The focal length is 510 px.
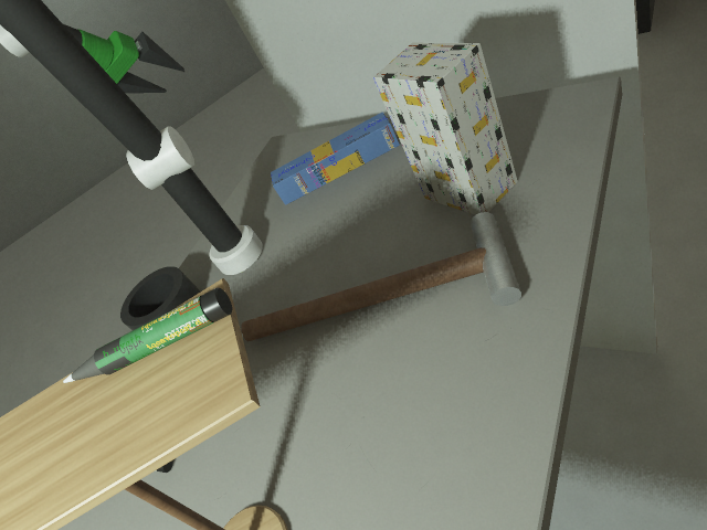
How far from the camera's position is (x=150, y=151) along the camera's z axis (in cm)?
58.3

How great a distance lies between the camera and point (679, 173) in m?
1.518

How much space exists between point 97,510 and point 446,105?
1.823 feet

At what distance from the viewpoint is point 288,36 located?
893 mm

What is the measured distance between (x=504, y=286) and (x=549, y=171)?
19.0 cm

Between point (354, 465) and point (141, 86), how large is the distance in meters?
0.711

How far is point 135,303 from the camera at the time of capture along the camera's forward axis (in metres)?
0.704

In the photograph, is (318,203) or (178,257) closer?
(318,203)

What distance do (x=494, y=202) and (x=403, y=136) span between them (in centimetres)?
12.8

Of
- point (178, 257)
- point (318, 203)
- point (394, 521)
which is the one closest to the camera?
point (394, 521)

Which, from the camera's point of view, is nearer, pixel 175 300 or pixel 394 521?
pixel 394 521

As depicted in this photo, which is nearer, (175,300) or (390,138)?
(175,300)

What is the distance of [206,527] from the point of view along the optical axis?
1.255ft

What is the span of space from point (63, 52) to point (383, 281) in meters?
0.391

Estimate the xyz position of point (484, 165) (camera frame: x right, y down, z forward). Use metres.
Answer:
(0.140, -0.107, 0.558)

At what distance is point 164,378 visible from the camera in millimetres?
288

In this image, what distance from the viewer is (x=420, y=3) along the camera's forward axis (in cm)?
76.7

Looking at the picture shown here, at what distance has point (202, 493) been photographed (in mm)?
494

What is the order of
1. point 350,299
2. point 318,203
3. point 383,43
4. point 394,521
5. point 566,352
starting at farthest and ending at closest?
point 383,43
point 318,203
point 350,299
point 566,352
point 394,521

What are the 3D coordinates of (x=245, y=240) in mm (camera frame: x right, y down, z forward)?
(-150, -35, 701)

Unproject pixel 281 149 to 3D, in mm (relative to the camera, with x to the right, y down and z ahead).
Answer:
(-132, -210, 920)

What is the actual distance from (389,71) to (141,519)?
524 mm

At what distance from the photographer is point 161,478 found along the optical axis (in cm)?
52.7
